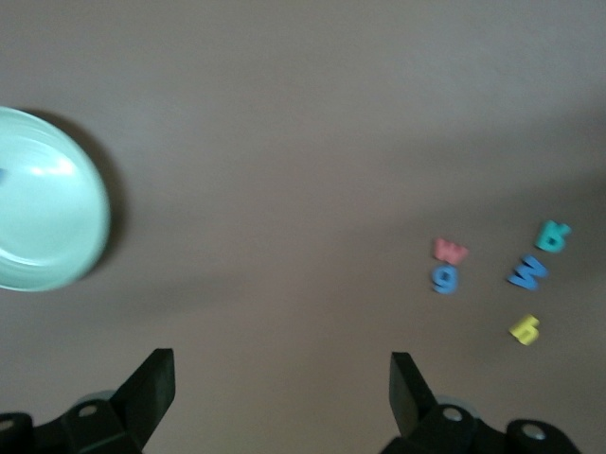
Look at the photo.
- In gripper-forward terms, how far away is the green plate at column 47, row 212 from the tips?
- 25.2 centimeters
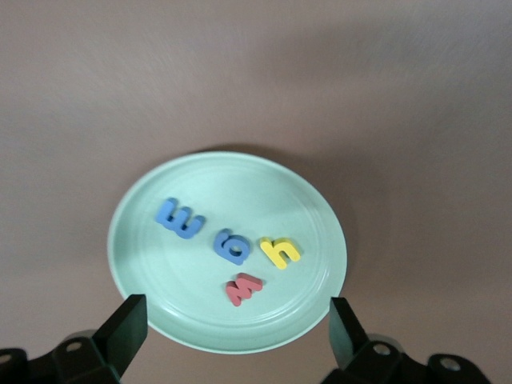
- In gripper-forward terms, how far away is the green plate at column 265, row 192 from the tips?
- 10.1 centimeters
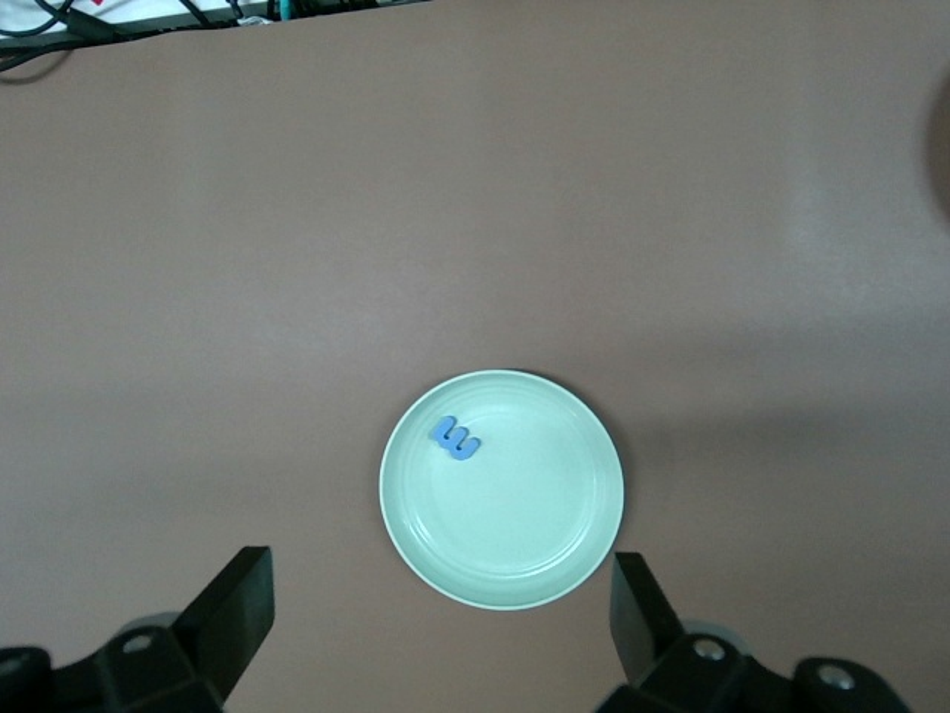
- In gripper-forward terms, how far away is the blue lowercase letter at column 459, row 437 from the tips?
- 32.6 centimeters
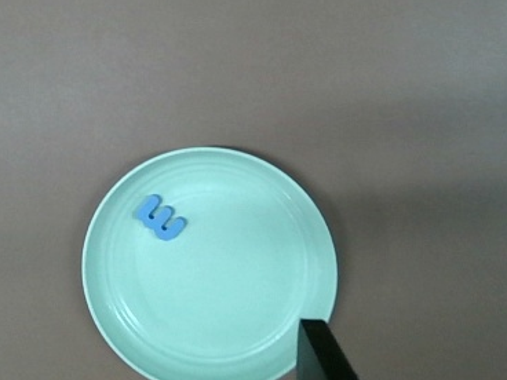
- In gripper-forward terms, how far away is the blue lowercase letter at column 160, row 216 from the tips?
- 27.3 centimeters
